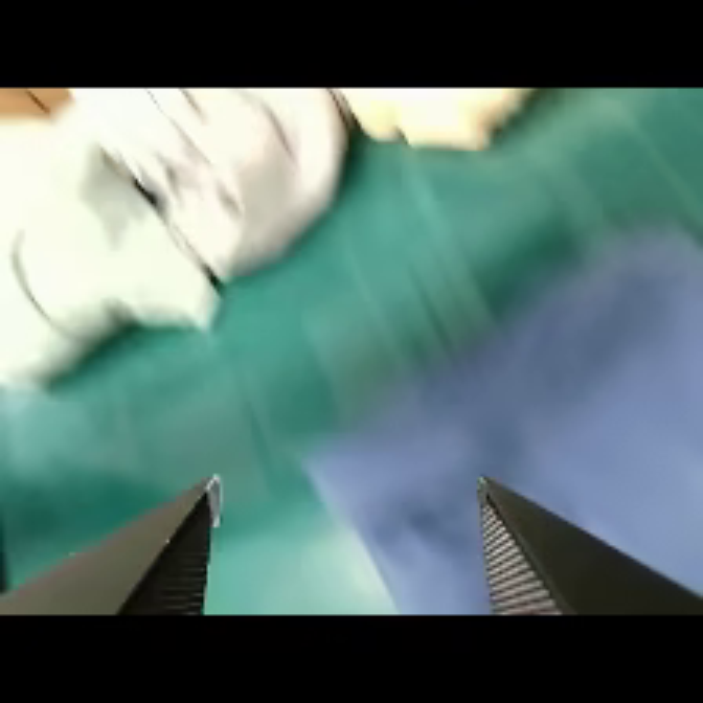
what is distance of pixel 528,349 to the camera
1: 324 mm
2: 539 mm
3: 898 mm
1
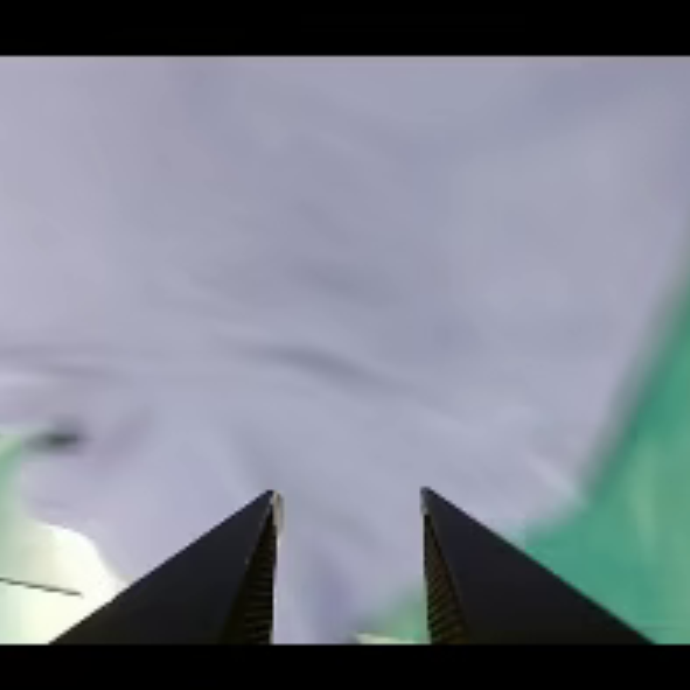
what is distance of pixel 197,390 to the camera
1: 211 mm
2: 338 mm
2
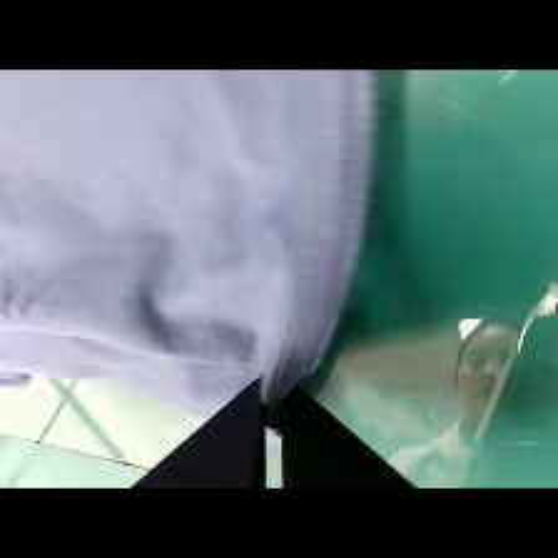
what is distance of pixel 230,467 to the camera
1: 112 mm
2: 227 mm
3: 159 mm
4: 324 mm
1
